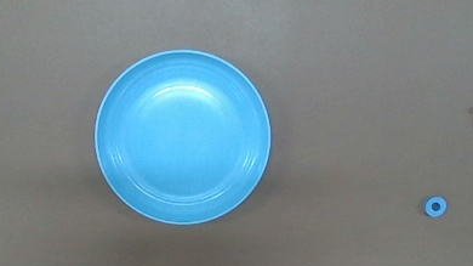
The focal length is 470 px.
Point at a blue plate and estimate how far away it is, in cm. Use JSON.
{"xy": [183, 137], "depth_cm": 54.5}
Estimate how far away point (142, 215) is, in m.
0.570
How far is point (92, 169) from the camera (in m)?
0.561
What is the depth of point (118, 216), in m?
0.571
